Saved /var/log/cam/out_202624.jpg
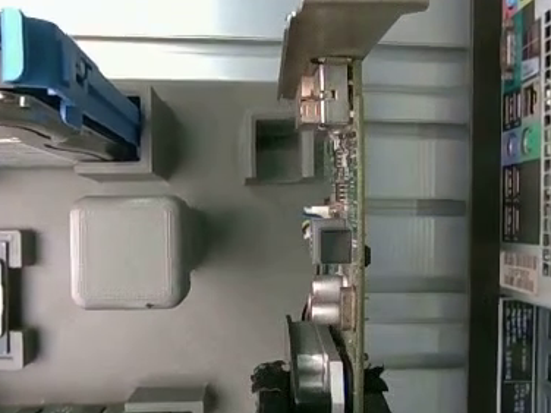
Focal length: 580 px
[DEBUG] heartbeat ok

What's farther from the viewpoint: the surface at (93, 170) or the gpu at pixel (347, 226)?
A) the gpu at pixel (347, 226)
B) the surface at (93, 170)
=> B) the surface at (93, 170)
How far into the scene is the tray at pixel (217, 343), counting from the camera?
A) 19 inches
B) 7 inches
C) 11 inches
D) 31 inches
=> C) 11 inches
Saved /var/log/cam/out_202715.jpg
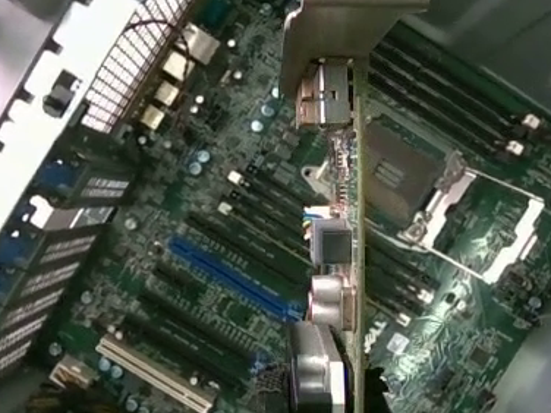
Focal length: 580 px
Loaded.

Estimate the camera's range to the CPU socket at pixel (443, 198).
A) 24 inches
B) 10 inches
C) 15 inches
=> C) 15 inches
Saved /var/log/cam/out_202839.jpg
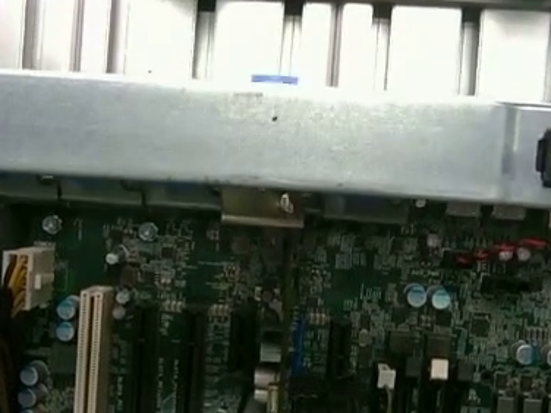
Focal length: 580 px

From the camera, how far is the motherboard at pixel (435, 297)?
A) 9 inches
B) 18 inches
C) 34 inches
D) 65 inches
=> A) 9 inches
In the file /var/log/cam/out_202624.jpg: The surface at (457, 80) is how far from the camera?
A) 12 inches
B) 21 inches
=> A) 12 inches
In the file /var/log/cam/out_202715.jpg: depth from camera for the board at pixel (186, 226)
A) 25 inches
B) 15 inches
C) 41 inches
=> B) 15 inches
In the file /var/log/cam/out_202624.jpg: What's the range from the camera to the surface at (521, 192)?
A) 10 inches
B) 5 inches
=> A) 10 inches
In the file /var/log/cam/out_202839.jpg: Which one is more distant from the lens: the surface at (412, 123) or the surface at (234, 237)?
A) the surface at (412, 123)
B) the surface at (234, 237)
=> B) the surface at (234, 237)
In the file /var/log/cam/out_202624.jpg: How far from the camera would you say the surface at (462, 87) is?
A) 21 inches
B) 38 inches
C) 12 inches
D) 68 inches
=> C) 12 inches
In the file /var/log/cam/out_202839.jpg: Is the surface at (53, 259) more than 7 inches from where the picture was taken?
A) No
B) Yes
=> B) Yes
